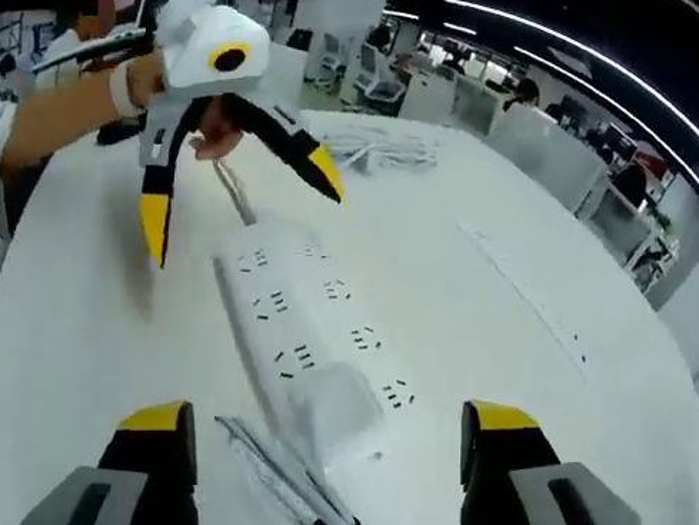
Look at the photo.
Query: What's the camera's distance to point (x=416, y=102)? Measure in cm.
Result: 260cm
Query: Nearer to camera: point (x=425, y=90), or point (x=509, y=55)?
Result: point (x=425, y=90)
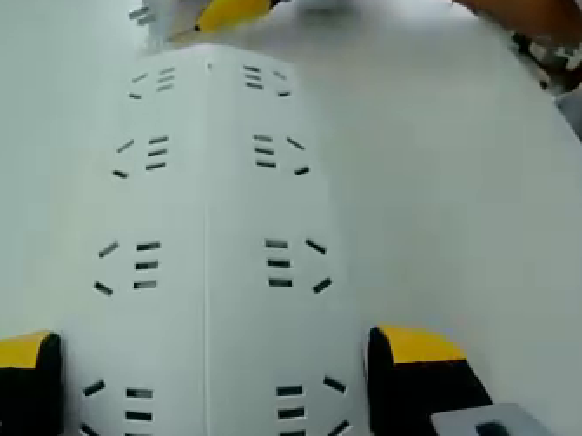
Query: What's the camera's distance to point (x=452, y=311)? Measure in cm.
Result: 15cm
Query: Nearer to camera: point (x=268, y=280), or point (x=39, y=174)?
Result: point (x=268, y=280)
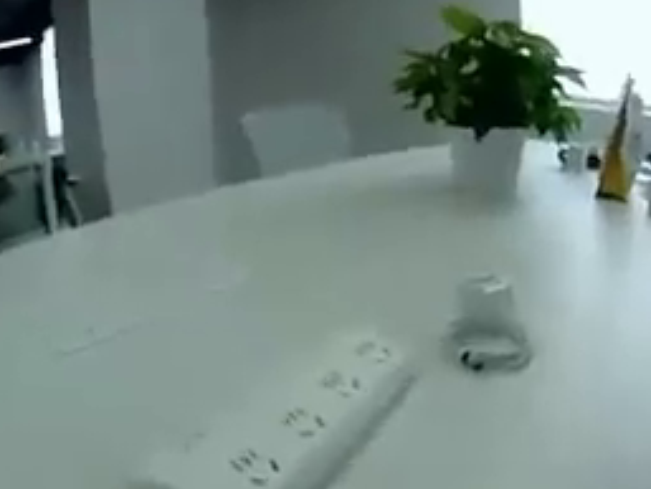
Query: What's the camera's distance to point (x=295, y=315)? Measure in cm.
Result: 51cm
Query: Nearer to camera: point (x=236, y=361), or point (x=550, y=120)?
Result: point (x=236, y=361)
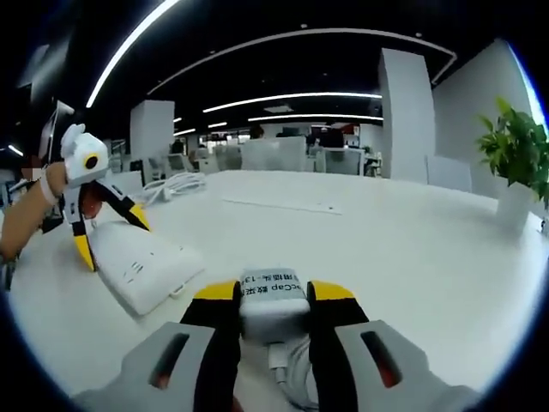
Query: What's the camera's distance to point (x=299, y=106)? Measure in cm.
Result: 461cm
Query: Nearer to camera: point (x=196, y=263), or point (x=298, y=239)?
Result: point (x=196, y=263)
